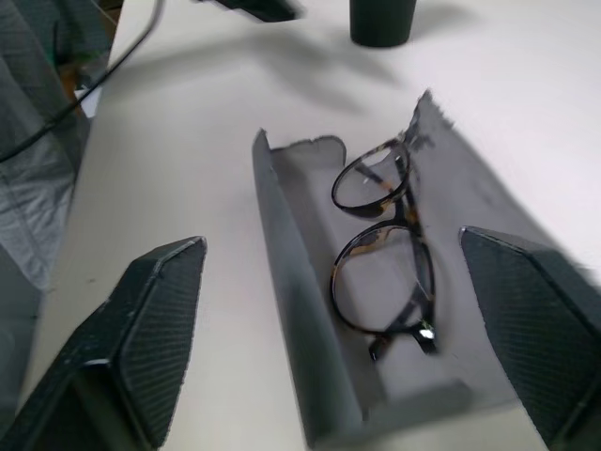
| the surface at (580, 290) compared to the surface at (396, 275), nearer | surface at (580, 290) |
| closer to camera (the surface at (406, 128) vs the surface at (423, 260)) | surface at (423, 260) |
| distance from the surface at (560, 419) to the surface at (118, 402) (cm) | 7 |
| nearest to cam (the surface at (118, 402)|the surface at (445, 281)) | surface at (118, 402) |
